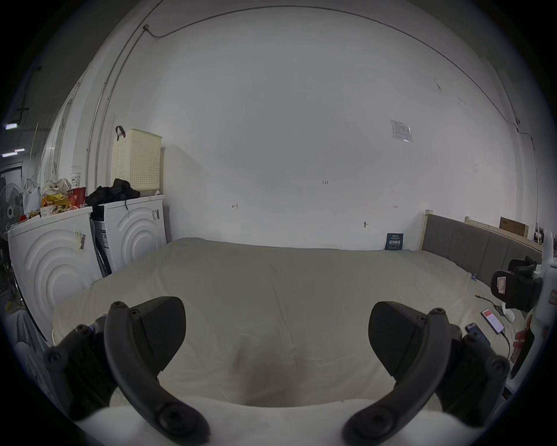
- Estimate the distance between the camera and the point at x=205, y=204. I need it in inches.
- 47.5 inches
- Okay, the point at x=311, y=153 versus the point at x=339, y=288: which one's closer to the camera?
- the point at x=339, y=288
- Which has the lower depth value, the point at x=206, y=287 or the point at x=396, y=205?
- the point at x=206, y=287
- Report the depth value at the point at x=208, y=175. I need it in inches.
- 45.7 inches
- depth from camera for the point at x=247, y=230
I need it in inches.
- 48.0 inches
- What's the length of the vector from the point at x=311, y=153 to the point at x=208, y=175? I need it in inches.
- 30.8 inches
